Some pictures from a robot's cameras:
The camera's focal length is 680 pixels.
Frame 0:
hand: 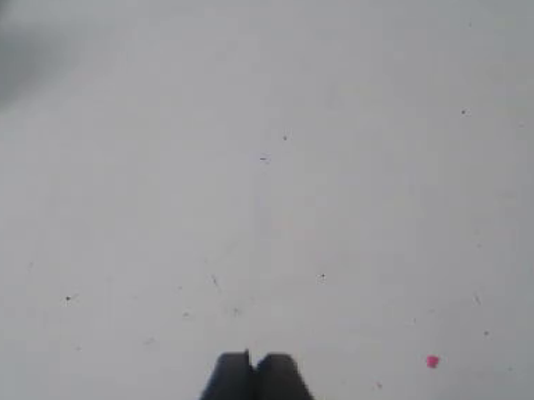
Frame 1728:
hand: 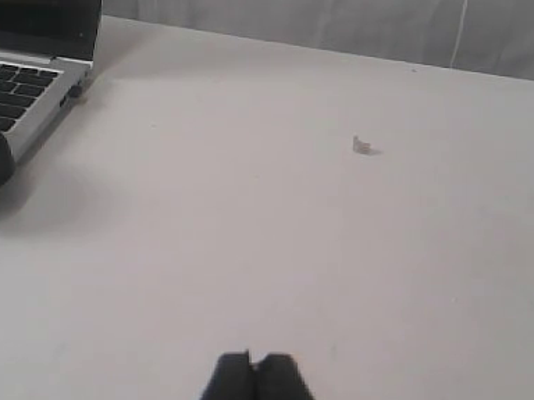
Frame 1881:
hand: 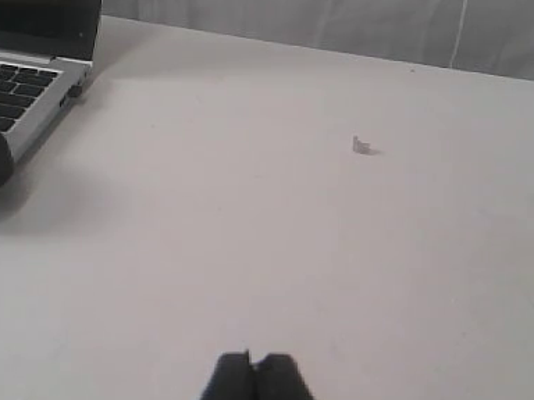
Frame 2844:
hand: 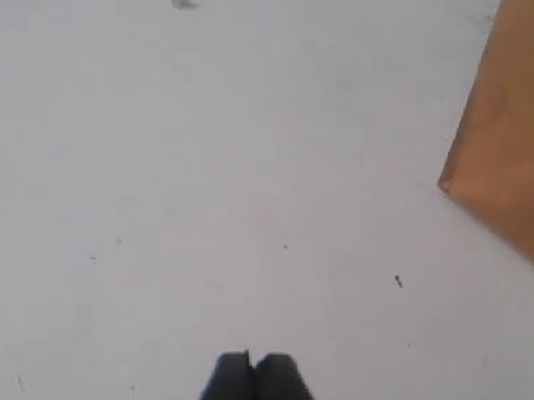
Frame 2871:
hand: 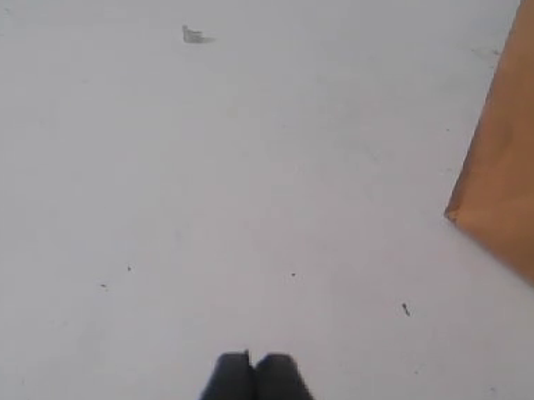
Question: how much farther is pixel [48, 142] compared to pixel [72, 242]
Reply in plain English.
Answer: Roughly 66 millimeters.

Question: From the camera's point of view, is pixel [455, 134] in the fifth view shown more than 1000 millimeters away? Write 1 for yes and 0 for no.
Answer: 0

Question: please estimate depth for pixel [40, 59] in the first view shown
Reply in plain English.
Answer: About 426 millimeters from the camera.

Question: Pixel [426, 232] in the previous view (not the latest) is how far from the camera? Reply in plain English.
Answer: 335 millimeters, roughly.

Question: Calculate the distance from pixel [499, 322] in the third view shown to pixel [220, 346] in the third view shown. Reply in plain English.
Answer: ~162 millimeters

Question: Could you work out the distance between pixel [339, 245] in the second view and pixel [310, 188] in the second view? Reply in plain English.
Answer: They're about 63 millimeters apart.

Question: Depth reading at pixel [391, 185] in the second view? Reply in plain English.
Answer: Maybe 499 millimeters.

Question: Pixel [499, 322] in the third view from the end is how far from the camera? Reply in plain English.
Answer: 395 millimeters.

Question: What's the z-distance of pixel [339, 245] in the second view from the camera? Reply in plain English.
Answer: It's 436 millimeters away.

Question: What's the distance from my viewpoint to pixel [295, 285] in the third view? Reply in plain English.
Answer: It's 400 millimeters away.

